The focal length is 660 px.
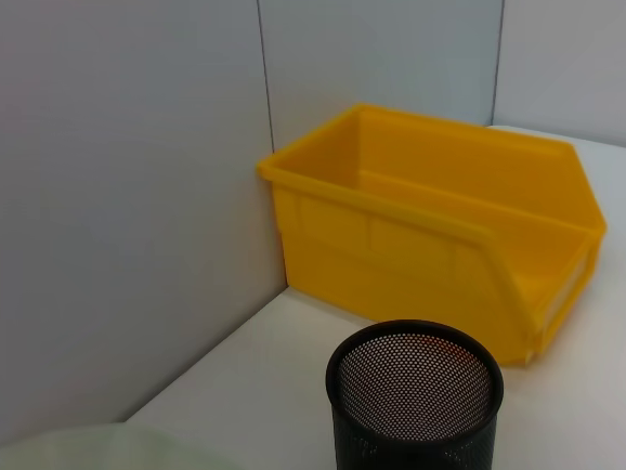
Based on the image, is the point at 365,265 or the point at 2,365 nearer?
the point at 2,365

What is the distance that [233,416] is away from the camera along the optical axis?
438 mm

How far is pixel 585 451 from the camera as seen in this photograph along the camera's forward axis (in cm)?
39.8

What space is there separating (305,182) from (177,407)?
0.581 feet

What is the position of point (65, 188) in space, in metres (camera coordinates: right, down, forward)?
(-0.133, -0.025, 0.357)

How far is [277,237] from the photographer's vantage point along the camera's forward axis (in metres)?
0.526

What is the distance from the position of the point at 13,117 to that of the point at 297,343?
258mm

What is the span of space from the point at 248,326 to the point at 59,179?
8.24 inches

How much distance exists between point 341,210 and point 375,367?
0.134m

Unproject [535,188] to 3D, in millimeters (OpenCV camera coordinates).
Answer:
(167, -35, 499)

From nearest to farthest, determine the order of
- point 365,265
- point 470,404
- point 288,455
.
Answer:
point 470,404, point 288,455, point 365,265

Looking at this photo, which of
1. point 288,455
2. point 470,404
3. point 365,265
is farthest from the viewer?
point 365,265

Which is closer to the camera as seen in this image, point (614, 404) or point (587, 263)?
point (614, 404)

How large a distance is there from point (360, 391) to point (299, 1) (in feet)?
0.906

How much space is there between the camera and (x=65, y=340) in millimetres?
385

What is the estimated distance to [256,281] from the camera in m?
0.519

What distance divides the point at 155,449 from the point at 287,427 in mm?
102

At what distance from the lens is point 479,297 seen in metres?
0.422

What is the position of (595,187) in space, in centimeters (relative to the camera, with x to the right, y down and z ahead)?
(28.0, -4.7, 66.3)

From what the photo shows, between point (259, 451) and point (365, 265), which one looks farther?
point (365, 265)

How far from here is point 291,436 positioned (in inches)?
16.58

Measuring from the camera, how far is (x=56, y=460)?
0.354 m

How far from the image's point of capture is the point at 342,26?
20.43 inches
